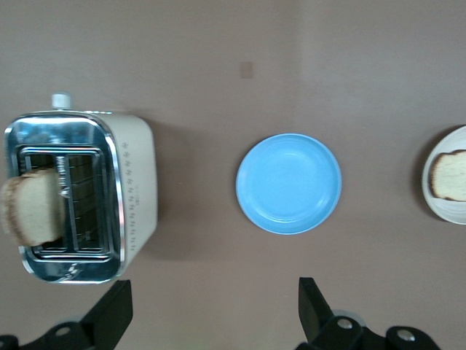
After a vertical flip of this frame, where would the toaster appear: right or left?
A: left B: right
A
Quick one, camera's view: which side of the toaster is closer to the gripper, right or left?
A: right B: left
A
